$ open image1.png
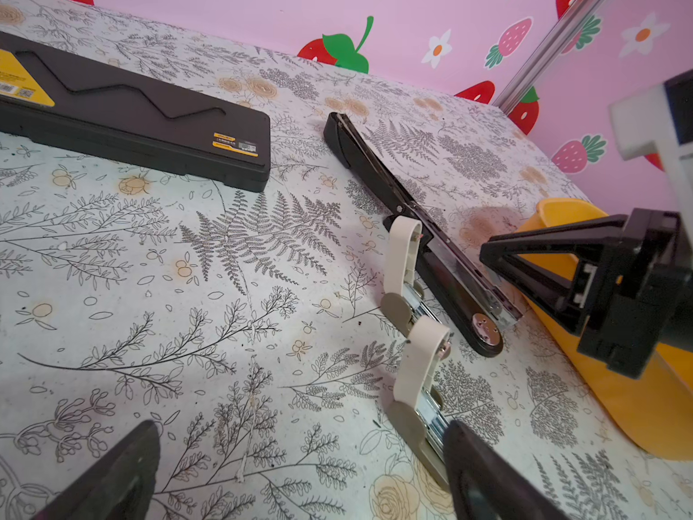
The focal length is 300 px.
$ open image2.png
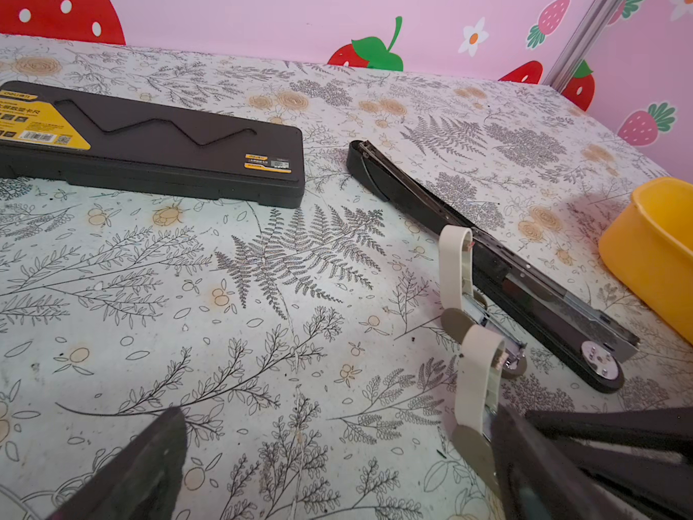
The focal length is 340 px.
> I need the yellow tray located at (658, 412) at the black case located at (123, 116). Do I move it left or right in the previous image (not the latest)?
Left.
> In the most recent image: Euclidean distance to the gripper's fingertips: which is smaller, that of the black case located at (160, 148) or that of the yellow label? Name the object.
The black case.
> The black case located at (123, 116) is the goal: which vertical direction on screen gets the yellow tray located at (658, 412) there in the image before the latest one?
Up.
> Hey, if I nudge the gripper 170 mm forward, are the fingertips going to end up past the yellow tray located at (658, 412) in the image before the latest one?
Yep.
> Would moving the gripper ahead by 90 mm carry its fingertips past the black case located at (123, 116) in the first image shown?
Nope.
